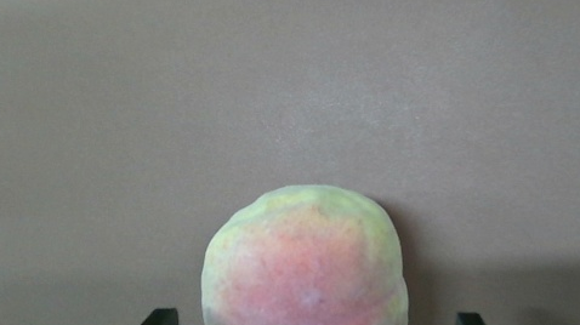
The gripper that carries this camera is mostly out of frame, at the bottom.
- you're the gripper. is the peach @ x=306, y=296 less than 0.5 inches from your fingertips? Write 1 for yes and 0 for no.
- 0
